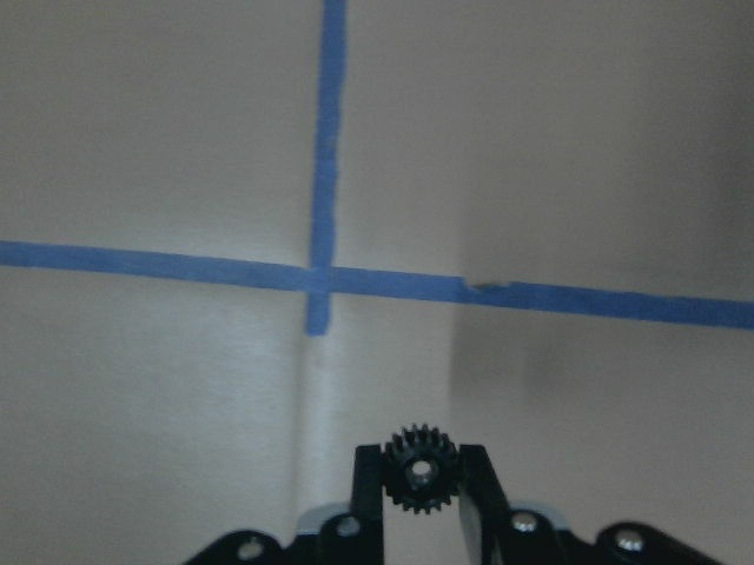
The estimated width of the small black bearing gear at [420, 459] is 2.1 centimetres.
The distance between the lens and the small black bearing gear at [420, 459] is 14.6 centimetres.
